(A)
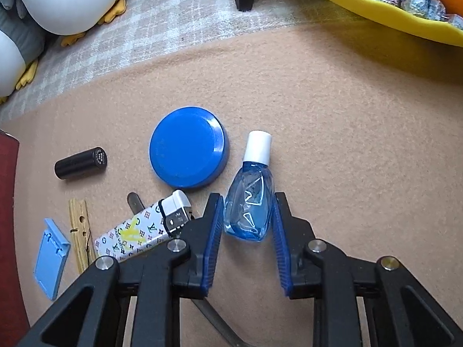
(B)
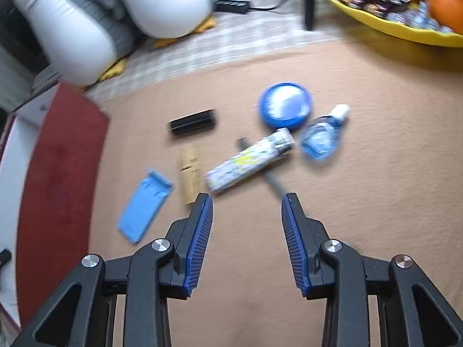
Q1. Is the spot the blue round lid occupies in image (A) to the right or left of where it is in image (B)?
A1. Left.

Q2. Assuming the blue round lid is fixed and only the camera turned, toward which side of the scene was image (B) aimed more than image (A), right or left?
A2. Left.

